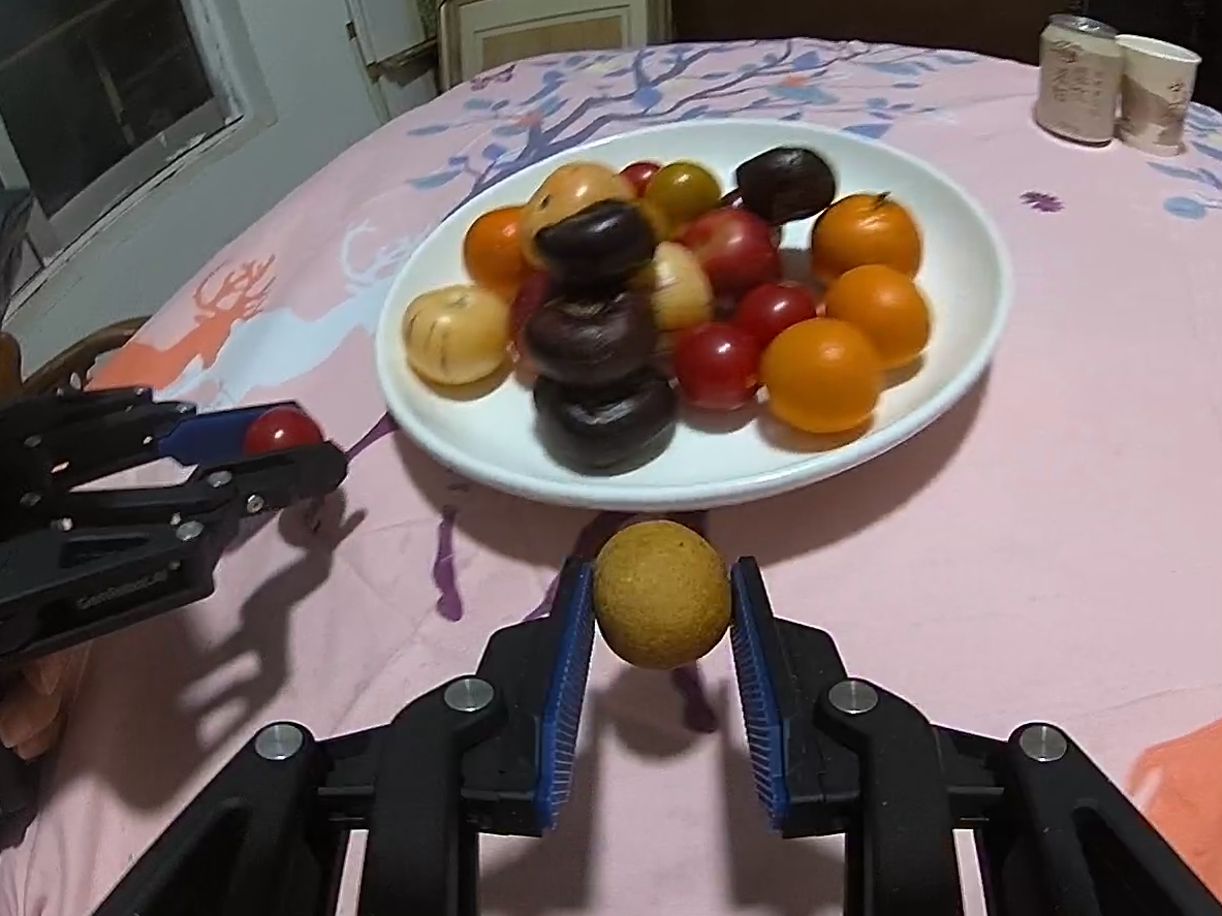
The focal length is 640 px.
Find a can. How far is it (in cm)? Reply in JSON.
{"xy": [1078, 80], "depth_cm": 33.1}
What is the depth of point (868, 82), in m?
0.459
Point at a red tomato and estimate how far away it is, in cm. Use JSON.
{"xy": [280, 428], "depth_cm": 18.4}
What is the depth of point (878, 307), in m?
0.197
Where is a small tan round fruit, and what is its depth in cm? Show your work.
Position in the image: (662, 593)
Opposite edges: (655, 519), (667, 670)
Apparent span = √((667 − 655)² + (670 − 519)²) = 151 px
Physical span ≈ 2.8 cm
Distance from the camera = focal length × physical span / apparent span = 640 × 2.8 / 151 = 11.9 cm
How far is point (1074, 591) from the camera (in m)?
0.152
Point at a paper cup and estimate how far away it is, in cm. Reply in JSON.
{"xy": [1158, 95], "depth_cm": 31.3}
